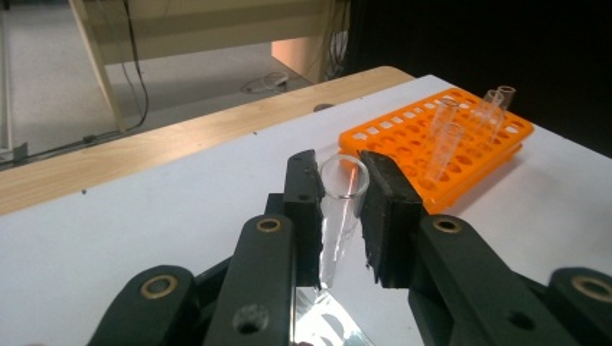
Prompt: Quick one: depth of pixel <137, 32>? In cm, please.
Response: around 126.7 cm

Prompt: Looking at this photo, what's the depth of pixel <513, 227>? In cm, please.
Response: around 32.9 cm

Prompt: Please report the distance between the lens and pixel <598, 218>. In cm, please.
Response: around 34.9 cm

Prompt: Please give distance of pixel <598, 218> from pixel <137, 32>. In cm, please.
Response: around 150.3 cm

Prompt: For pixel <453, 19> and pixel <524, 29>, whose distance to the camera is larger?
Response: pixel <453, 19>

